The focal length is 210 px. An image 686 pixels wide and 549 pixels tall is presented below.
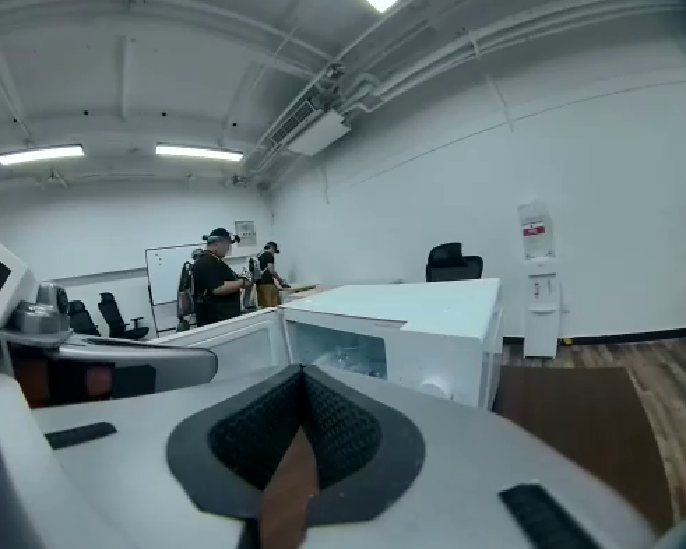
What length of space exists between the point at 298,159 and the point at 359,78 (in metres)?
2.13

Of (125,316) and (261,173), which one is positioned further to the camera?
(261,173)

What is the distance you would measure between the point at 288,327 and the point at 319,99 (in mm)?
2973

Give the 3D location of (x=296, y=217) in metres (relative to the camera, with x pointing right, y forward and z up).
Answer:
(-0.902, 4.048, 1.147)

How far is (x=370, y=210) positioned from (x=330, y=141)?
1.30 m

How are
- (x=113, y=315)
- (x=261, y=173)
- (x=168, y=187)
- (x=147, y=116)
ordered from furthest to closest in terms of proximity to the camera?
(x=261, y=173) → (x=168, y=187) → (x=113, y=315) → (x=147, y=116)

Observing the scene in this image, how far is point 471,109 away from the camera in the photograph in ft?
5.89

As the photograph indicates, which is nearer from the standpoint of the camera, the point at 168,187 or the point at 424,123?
the point at 424,123

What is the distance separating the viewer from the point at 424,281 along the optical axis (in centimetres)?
254.1

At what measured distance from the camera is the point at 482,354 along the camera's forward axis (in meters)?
0.19

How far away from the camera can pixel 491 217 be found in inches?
76.52

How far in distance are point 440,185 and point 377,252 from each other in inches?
46.13

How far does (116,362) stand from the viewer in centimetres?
7.2

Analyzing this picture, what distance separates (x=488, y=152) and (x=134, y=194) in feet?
17.09

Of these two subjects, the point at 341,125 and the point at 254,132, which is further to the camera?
the point at 254,132

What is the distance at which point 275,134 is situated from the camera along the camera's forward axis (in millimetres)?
2701

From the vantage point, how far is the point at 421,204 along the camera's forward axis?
2431 millimetres

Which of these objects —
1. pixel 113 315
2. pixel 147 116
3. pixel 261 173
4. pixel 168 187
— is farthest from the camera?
pixel 261 173

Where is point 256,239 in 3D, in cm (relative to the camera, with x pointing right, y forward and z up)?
(-191.4, 439.8, 78.1)

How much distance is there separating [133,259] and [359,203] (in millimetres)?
3868

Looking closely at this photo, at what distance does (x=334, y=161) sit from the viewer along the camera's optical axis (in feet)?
10.52

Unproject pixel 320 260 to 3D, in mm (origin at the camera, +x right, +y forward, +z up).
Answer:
(-395, 3749, 250)

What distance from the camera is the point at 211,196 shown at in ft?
11.95
